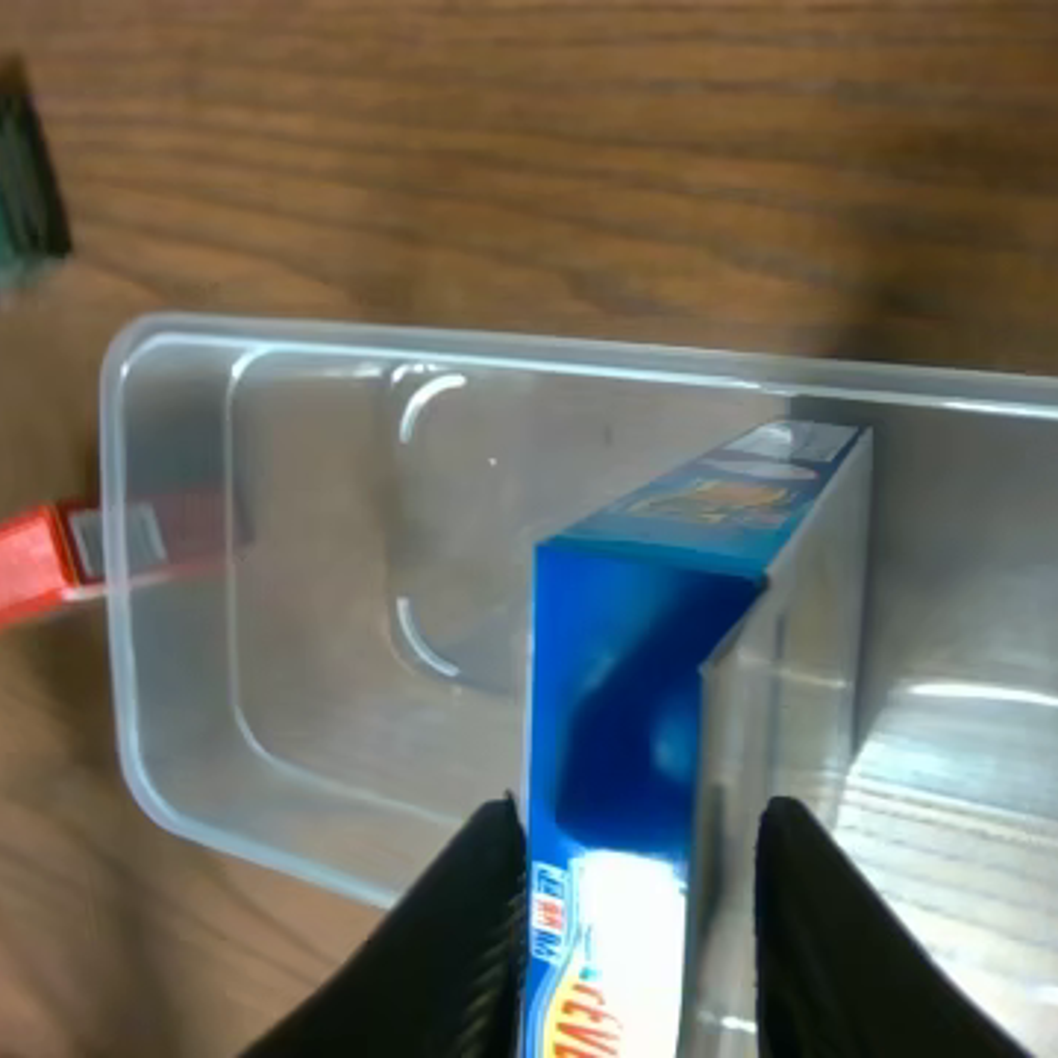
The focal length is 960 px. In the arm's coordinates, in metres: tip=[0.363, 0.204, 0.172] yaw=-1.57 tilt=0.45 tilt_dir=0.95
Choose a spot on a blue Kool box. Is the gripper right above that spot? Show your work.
Blue Kool box: at (671, 780)
Where the gripper would land: (638, 874)
Error right in the picture ≈ 0.004 m
Error up in the picture ≈ 0.011 m
Picture right, in the arm's axes = (cos(yaw), sin(yaw)) = (cos(-1.57), sin(-1.57)) = (0.001, -1.000)
Picture up, in the arm's axes = (-sin(yaw), cos(yaw)) = (1.000, 0.001)
Move = error right * picture right + error up * picture up = 0.004 * (0.001, -1.000) + 0.011 * (1.000, 0.001) = (0.011, -0.004) m
Target = tip + move = (0.363, 0.204) + (0.011, -0.004) = (0.374, 0.200) m
Distance to move = sqrt(0.011^2 + (-0.004)^2) = 0.012 m
Lined up (within 0.02 m)? 0.012 < 0.02, so yes
